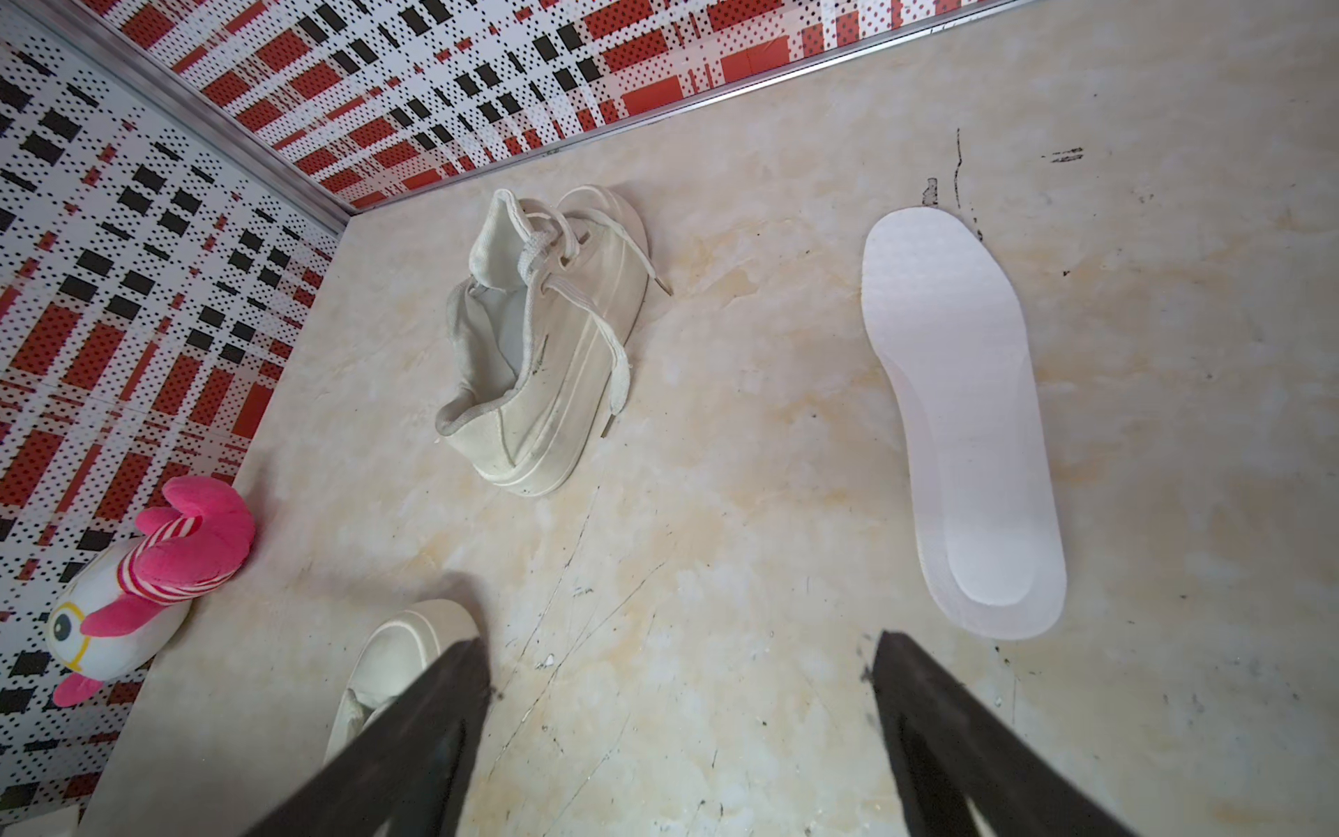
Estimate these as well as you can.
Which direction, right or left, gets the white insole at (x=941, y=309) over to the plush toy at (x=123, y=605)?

left

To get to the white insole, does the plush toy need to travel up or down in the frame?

up

